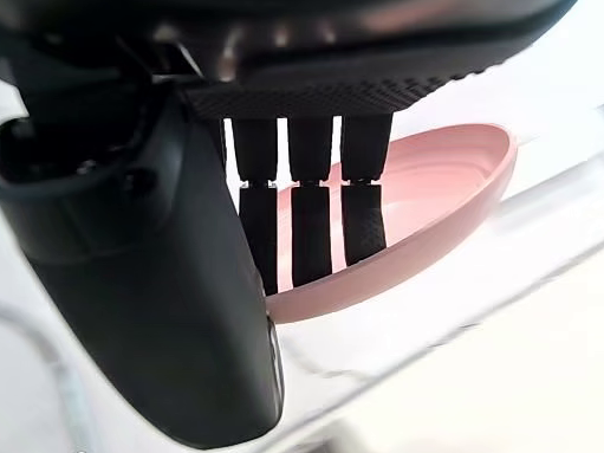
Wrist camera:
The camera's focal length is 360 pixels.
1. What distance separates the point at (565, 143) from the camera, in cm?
approx. 63.9 cm
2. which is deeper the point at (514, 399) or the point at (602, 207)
the point at (602, 207)
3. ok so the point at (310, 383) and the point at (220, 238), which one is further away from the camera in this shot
the point at (310, 383)
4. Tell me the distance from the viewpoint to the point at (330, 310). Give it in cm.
approx. 10.5 cm
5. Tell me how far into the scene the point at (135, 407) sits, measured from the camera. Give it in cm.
approx. 7.0 cm
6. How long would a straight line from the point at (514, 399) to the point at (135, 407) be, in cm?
approx. 39.0 cm
